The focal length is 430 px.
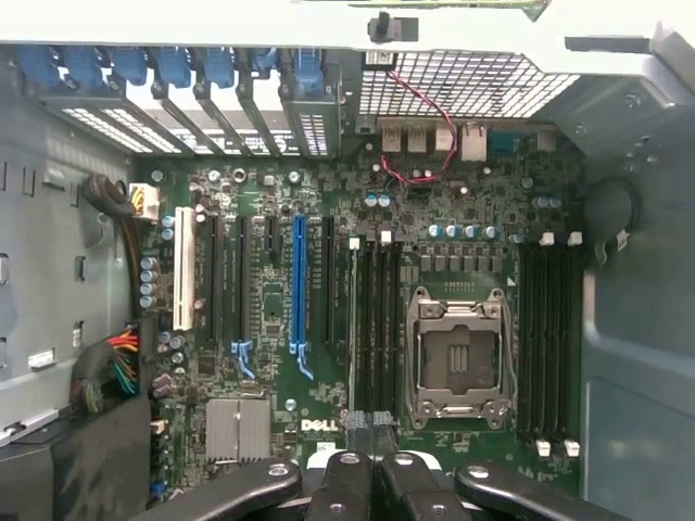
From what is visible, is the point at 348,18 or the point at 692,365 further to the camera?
the point at 692,365

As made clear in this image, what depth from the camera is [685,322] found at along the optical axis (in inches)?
8.69

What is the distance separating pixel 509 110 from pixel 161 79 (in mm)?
200

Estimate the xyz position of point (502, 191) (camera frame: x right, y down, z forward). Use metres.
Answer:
(0.114, -0.054, 0.313)

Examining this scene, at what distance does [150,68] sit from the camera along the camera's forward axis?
19.9 centimetres

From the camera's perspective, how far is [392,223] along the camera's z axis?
12.31 inches

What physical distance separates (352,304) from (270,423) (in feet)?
0.345

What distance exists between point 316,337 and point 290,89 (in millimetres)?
173

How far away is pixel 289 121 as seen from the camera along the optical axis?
230 millimetres

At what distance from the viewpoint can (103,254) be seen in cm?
27.5

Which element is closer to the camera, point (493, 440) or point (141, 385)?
point (141, 385)

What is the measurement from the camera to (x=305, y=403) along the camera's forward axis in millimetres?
310

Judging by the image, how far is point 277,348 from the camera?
12.23 inches

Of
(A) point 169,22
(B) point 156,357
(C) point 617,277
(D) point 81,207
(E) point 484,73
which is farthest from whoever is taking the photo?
(B) point 156,357

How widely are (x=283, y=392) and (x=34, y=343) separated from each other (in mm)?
157

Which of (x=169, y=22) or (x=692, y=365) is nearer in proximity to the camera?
(x=169, y=22)

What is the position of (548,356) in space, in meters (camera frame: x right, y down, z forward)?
(0.147, 0.066, 0.309)

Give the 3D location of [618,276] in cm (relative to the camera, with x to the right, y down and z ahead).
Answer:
(17.8, 0.7, 27.8)

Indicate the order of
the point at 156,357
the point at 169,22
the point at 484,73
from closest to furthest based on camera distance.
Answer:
1. the point at 169,22
2. the point at 484,73
3. the point at 156,357

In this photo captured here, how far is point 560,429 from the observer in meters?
0.308

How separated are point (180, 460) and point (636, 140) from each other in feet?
1.171

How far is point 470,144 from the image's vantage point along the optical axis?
28.4 cm

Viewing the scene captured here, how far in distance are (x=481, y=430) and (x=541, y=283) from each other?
0.116 metres
